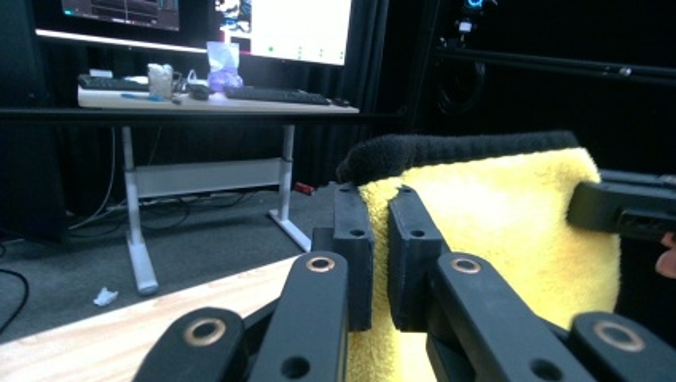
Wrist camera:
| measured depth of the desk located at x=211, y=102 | 121.5 cm |
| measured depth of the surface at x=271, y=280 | 54.0 cm |
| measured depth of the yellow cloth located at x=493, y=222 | 13.9 cm |
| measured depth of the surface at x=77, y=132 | 157.9 cm |
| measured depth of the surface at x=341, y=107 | 150.7 cm |
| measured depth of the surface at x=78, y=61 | 150.1 cm |
